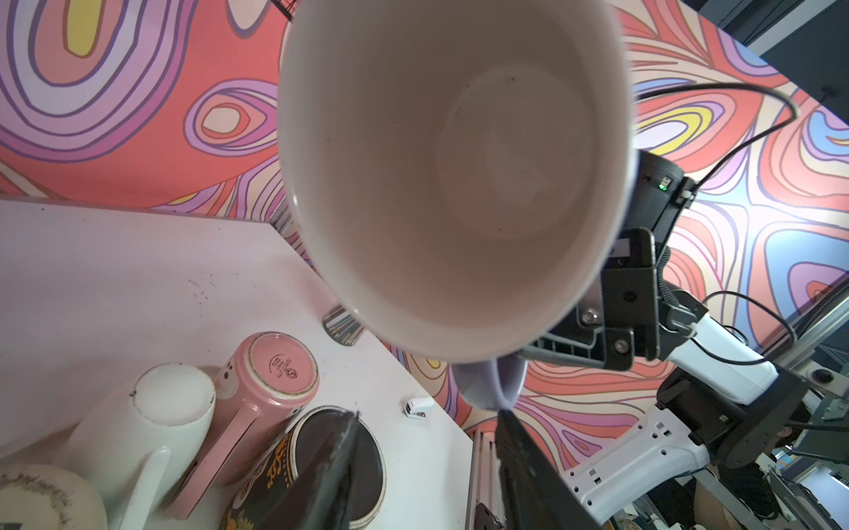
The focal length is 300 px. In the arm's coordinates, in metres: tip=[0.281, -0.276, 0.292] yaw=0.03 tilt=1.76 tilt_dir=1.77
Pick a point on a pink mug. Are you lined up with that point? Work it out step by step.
Pink mug: at (282, 365)
Where the gripper would land if lowered vertically: below the image
Offset right in the image ~ -0.049 m
Offset up in the image ~ 0.190 m
Image right, in the arm's axes = (cos(yaw), sin(yaw)) = (cos(0.03), sin(0.03)) = (1.000, 0.030)
Image up, in the arm's axes = (-sin(yaw), cos(yaw)) = (-0.030, 1.000)
Move = offset right * image right + offset up * image up = -0.049 * (1.000, 0.030) + 0.190 * (-0.030, 1.000) = (-0.055, 0.189) m
New position = tip + move = (0.281, -0.276) + (-0.055, 0.189) = (0.226, -0.087) m
Length of the move = sqrt((-0.055)**2 + 0.189**2) = 0.197 m
Lined up (within 0.02 m)? 0.197 >= 0.02, so no
